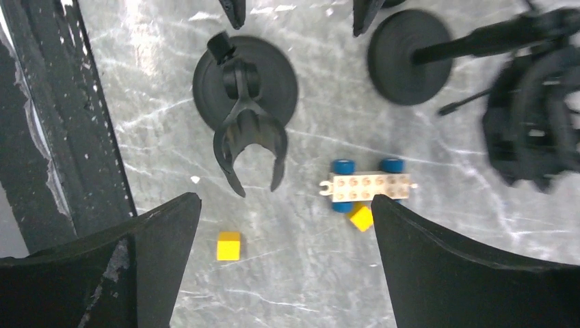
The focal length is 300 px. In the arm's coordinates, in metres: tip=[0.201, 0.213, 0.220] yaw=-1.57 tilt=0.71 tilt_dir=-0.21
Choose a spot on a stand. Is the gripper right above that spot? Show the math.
Stand: at (244, 76)
Where the gripper would land: (260, 148)
Offset right in the picture ≈ -0.017 m
Offset up in the picture ≈ 0.061 m
Picture right, in the arm's axes = (cos(yaw), sin(yaw)) = (cos(-1.57), sin(-1.57)) = (0.001, -1.000)
Picture up, in the arm's axes = (-sin(yaw), cos(yaw)) = (1.000, 0.001)
Move = offset right × picture right + offset up × picture up = -0.017 × (0.001, -1.000) + 0.061 × (1.000, 0.001) = (0.061, 0.017) m
Target = tip + move = (0.201, 0.213) + (0.061, 0.017) = (0.262, 0.230) m
Distance to move = √(0.061² + 0.017²) = 0.063 m
Lined up (within 0.02 m)? 0.063 ≥ 0.02, so no
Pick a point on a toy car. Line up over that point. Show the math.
Toy car: at (351, 186)
Where the gripper would land: (260, 148)
Offset right in the picture ≈ 0.104 m
Offset up in the picture ≈ -0.043 m
Picture right, in the arm's axes = (cos(yaw), sin(yaw)) = (cos(-1.57), sin(-1.57)) = (0.001, -1.000)
Picture up, in the arm's axes = (-sin(yaw), cos(yaw)) = (1.000, 0.001)
Move = offset right × picture right + offset up × picture up = 0.104 × (0.001, -1.000) + (-0.043) × (1.000, 0.001) = (-0.043, -0.104) m
Target = tip + move = (0.201, 0.213) + (-0.043, -0.104) = (0.158, 0.109) m
Distance to move = √((-0.043)² + (-0.104)²) = 0.113 m
Lined up before the move (within 0.02 m)? 0.113 ≥ 0.02, so no
